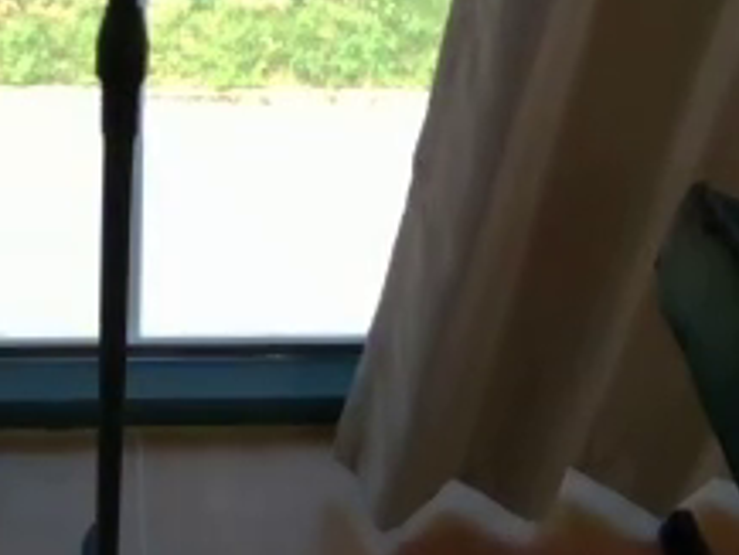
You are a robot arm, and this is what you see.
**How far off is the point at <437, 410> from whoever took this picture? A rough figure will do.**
Approximately 1.3 metres

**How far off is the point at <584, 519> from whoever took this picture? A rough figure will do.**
Approximately 1.5 metres

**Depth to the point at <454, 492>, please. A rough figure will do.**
Approximately 1.5 metres

